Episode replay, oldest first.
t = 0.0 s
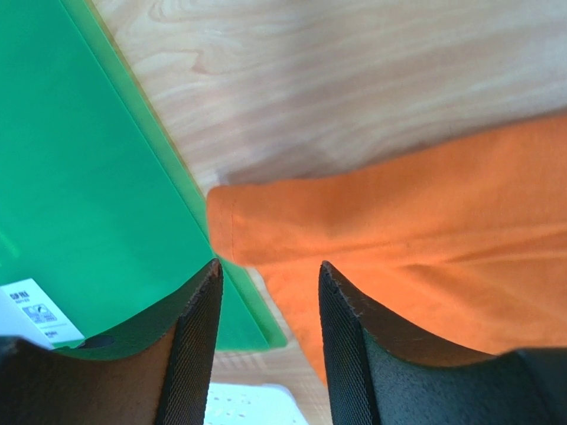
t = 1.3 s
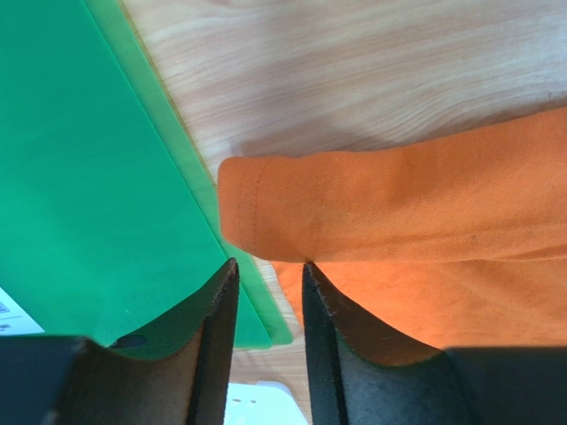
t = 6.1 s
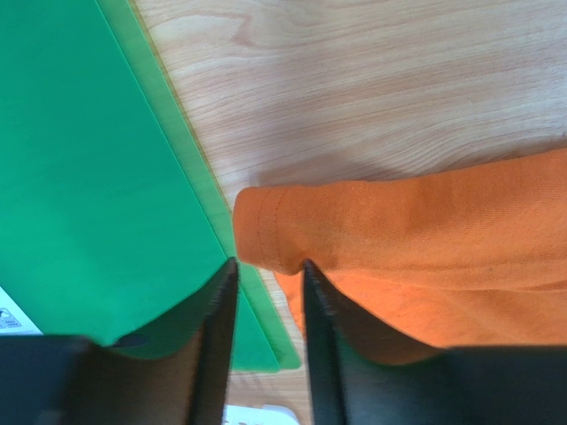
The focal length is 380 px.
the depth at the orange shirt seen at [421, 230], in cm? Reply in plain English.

13.2 cm.

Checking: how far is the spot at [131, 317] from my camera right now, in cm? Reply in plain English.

Approximately 23.9 cm.

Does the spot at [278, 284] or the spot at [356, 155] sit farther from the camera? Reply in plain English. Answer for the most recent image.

That's the spot at [278, 284].

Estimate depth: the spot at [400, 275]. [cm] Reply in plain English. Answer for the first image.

About 17.9 cm.

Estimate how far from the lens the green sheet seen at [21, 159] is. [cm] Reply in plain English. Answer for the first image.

About 23.4 cm.

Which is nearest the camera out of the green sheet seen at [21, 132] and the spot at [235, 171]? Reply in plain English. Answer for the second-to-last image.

It's the spot at [235, 171].

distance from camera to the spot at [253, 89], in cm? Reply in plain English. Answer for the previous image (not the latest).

Approximately 13.7 cm.

